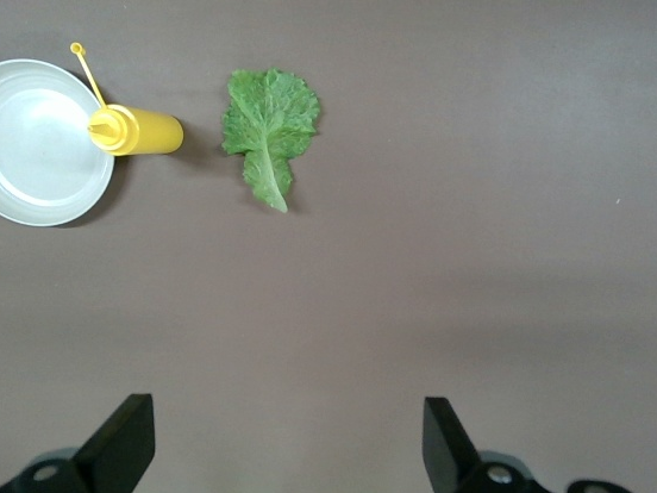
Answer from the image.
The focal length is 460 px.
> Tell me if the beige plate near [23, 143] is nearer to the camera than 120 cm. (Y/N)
Y
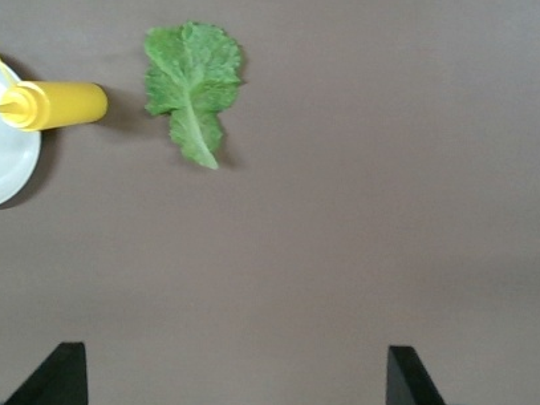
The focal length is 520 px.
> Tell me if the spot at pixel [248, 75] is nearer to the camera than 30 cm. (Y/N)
N
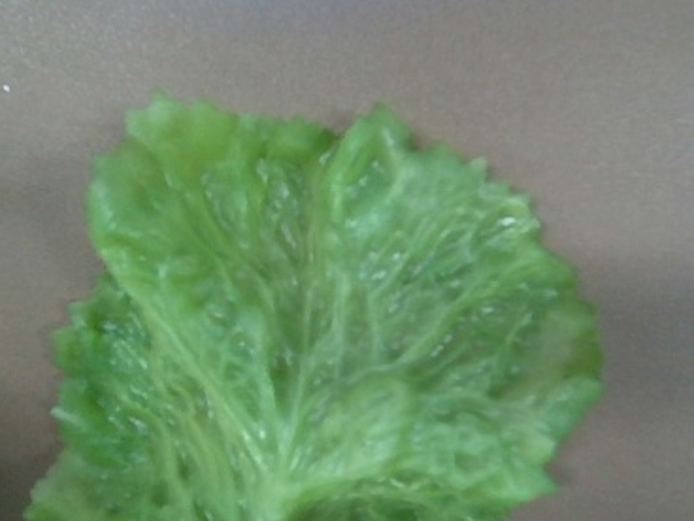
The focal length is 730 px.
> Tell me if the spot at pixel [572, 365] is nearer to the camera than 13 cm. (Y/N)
N
